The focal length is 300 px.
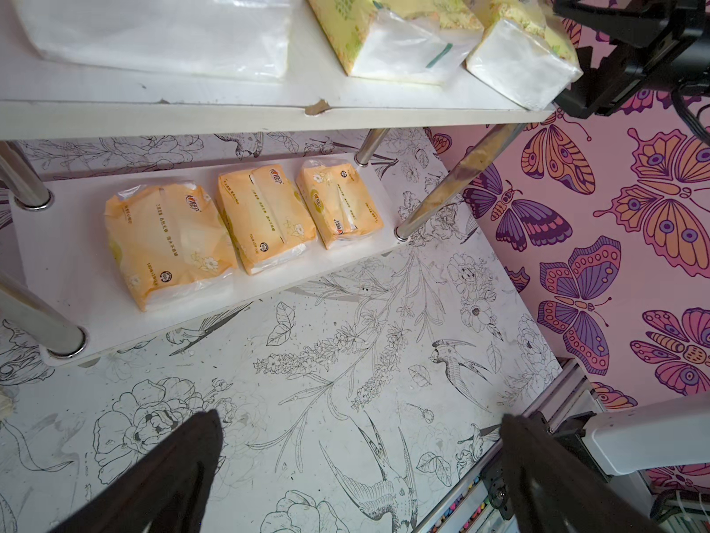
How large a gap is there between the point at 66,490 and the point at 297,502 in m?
0.23

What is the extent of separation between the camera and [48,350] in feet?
0.94

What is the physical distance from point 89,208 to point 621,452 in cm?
70.5

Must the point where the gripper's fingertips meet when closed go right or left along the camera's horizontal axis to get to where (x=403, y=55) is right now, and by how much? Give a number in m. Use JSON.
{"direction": "right", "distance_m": 0.027}

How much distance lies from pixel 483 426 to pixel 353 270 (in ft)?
1.13

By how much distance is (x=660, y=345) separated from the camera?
56.1 cm

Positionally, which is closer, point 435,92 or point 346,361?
point 435,92

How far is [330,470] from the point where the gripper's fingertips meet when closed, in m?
0.37

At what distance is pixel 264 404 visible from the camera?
39.8cm

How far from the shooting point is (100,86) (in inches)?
4.25

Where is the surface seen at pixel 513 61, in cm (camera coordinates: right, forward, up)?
(12.6, 23.2, 15.3)

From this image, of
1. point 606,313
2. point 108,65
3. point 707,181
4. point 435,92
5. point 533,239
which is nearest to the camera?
point 108,65

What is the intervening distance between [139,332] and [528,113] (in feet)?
1.46

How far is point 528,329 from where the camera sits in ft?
2.20

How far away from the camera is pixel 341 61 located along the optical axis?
6.86 inches

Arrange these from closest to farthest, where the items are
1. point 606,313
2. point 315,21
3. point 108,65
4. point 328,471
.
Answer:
point 108,65 < point 315,21 < point 328,471 < point 606,313

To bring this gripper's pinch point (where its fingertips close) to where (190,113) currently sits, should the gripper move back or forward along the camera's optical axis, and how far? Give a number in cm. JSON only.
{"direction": "forward", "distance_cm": 2.9}

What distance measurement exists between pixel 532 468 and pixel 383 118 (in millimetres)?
177

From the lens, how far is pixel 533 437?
0.267 ft

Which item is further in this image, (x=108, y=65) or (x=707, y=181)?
(x=707, y=181)

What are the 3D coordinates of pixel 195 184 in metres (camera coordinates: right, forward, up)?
(-0.197, 0.373, 0.094)

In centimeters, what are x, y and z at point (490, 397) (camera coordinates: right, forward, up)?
(25.1, 55.2, -22.8)

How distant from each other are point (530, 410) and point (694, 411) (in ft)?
0.95

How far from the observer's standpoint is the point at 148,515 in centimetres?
6.7

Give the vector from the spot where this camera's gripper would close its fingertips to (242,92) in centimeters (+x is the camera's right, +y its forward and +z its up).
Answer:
(-5.4, 4.0, 12.3)

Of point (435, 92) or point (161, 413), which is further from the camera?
point (161, 413)

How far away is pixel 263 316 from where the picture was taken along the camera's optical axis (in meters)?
0.44
